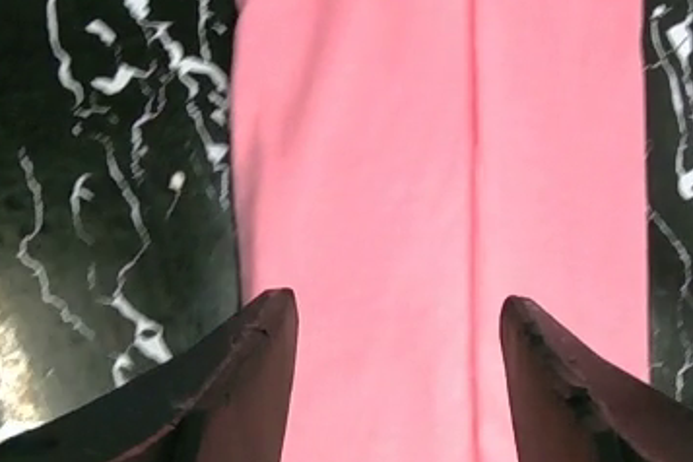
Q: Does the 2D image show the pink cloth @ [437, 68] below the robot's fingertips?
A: No.
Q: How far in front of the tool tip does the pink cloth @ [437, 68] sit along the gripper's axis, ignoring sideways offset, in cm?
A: 19.7 cm.
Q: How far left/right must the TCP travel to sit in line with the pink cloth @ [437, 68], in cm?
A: 1.4 cm to the right.
